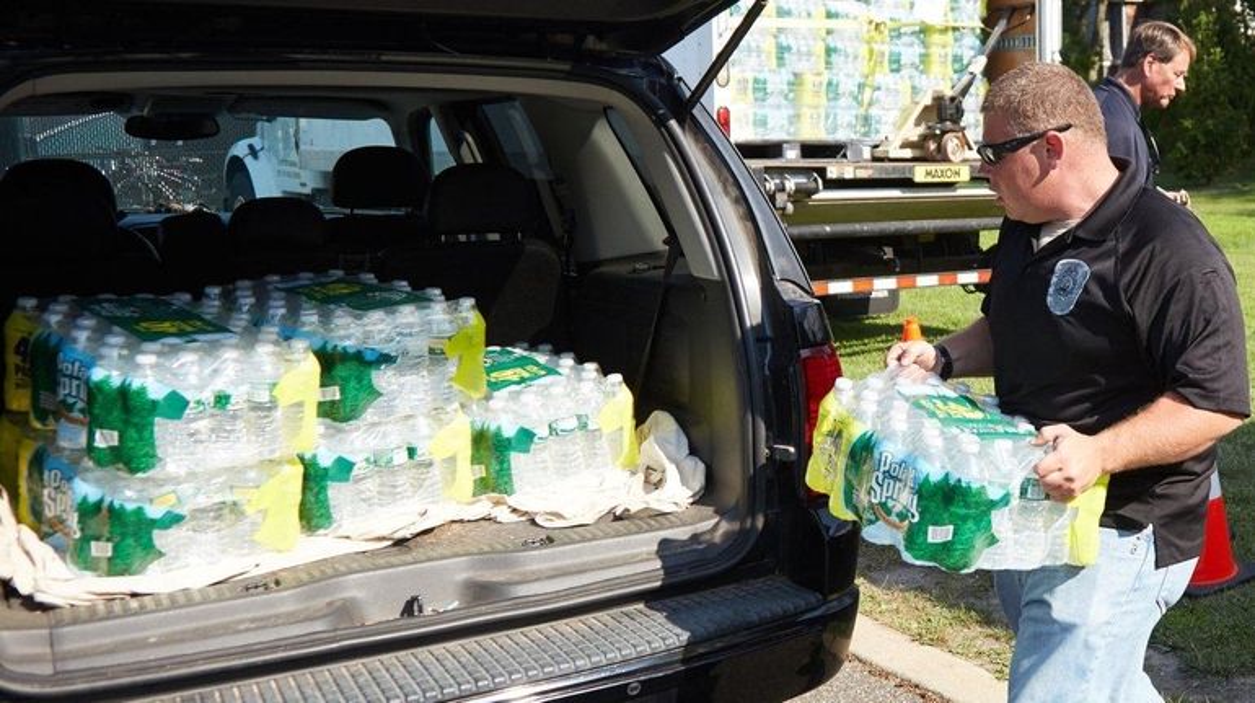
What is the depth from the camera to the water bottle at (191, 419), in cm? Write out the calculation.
Edge pixels: (192, 348), (185, 472)
True span across the line of sight ≈ 27.5 cm
Span in the image = √((192 - 185)² + (472 - 348)²) = 124 px
Focal length ≈ 1390 px
Distance from the camera = focal length · true span / span in the image = 1390 · 27.5 / 124 = 308.3 cm
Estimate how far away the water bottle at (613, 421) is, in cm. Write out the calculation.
Edge pixels: (618, 374), (613, 464)
True span across the line of sight ≈ 24.7 cm
Span in the image = √((618 - 613)² + (464 - 374)²) = 90 px
Distance from the camera = focal length · true span / span in the image = 1390 · 24.7 / 90 = 381.5 cm
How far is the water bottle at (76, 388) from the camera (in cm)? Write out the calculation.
Edge pixels: (82, 315), (67, 450)
True span across the line of sight ≈ 30.9 cm
Span in the image = √((82 - 67)² + (450 - 315)²) = 136 px
Distance from the camera = focal length · true span / span in the image = 1390 · 30.9 / 136 = 315.8 cm
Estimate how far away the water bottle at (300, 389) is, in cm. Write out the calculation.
Edge pixels: (298, 339), (295, 454)
True span across the line of sight ≈ 27.0 cm
Span in the image = √((298 - 295)² + (454 - 339)²) = 115 px
Distance from the camera = focal length · true span / span in the image = 1390 · 27.0 / 115 = 326.3 cm
